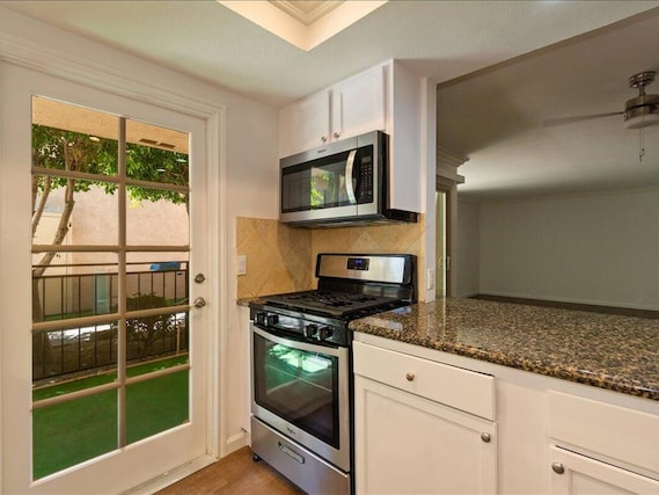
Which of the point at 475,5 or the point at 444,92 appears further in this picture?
the point at 444,92

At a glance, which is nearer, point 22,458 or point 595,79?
point 22,458

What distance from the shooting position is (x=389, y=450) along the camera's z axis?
4.35ft

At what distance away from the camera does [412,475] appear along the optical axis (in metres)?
1.26

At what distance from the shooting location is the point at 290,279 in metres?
2.33

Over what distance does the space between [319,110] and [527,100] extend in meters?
1.70

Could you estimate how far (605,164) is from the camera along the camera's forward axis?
474cm

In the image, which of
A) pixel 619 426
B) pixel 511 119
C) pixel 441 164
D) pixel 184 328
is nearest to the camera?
pixel 619 426

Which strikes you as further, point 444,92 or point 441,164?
point 441,164

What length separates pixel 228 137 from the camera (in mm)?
2020

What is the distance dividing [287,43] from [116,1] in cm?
69

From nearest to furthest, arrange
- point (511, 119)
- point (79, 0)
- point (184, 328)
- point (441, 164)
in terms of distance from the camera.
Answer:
1. point (79, 0)
2. point (184, 328)
3. point (511, 119)
4. point (441, 164)

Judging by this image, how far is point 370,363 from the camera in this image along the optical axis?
4.50ft

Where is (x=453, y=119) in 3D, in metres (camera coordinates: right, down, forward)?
(1.11, -1.14, 3.01)

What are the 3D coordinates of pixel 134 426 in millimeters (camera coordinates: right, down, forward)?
(-1001, 917, 1702)

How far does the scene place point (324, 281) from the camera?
2330 millimetres

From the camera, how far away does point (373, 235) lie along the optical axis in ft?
6.94

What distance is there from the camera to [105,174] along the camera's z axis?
1622 millimetres

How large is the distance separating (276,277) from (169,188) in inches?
33.8

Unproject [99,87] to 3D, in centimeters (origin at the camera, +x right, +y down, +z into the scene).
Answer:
(-110, -76, 157)

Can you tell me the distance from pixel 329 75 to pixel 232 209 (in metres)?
0.94

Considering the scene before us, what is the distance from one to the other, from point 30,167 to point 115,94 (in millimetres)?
519

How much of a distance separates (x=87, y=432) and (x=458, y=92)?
3040 millimetres
